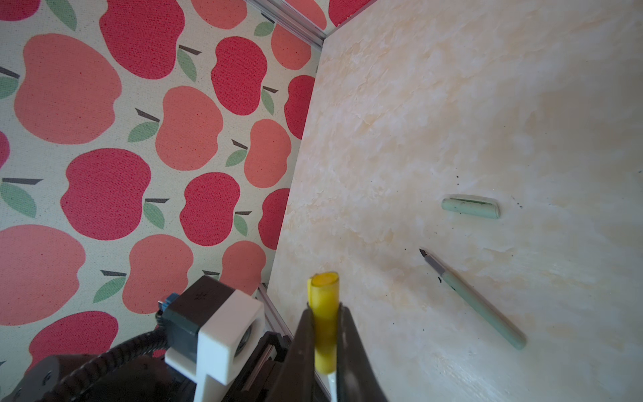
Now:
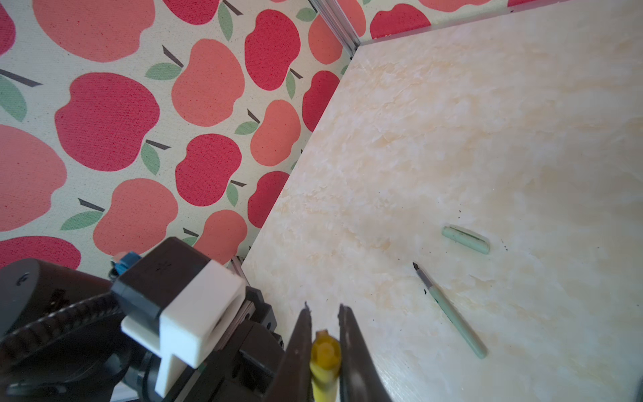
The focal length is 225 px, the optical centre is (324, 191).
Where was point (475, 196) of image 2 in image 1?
[470, 154]
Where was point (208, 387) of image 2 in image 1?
moved
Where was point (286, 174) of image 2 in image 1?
[288, 189]
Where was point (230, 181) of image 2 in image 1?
[235, 213]
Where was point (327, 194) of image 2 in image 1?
[325, 198]
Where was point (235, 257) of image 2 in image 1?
[261, 284]
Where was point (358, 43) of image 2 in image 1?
[323, 37]
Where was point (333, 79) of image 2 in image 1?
[310, 81]
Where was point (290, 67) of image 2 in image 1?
[263, 85]
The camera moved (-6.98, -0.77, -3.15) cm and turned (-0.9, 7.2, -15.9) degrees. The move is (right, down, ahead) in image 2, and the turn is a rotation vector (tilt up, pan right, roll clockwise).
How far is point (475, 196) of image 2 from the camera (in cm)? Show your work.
Match in image 1: (470, 154)
Lens distortion: small
Corrected for the turn = (470, 154) rotated by (0.9, -7.2, 15.9) degrees = (438, 188)
Parallax in x = 438 − 475 = -37 px
Pixels from centre = 438 − 324 = 114 px
Depth = (focal length × move right − pixels from centre × move ahead) / parallax = (225 × (-6.98) − 114 × (-3.15)) / (-37) = (-1570.5 − (-359.1)) / (-37) = -1211.4 / (-37) = 32.7 cm
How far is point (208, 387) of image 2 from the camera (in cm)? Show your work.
Match in image 1: it moved, so can't triangulate
Depth ≈ 13.1 cm
